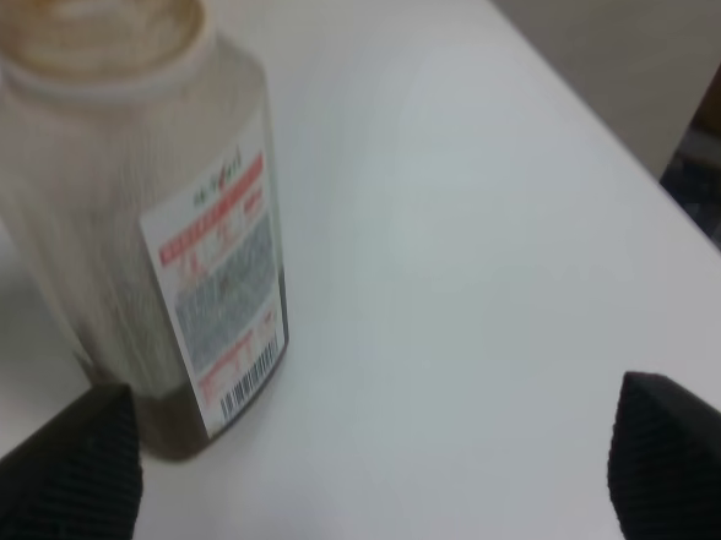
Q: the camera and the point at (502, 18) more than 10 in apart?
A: Yep.
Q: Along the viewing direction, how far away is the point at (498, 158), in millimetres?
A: Approx. 335 mm.
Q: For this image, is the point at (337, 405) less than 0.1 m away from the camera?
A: Nope.
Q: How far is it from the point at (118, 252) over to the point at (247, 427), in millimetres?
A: Approx. 106 mm.
